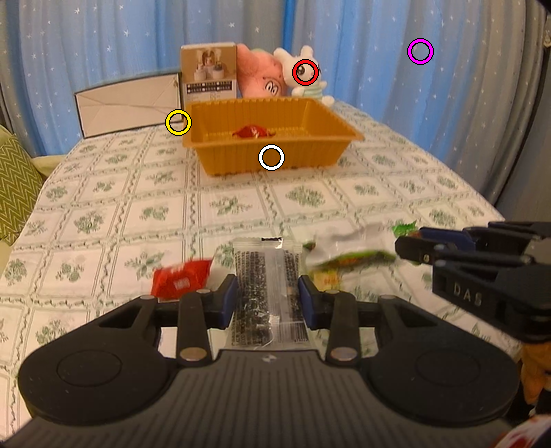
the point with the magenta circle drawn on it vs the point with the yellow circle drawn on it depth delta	112 millimeters
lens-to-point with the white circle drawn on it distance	368 millimeters
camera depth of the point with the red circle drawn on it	558 millimeters
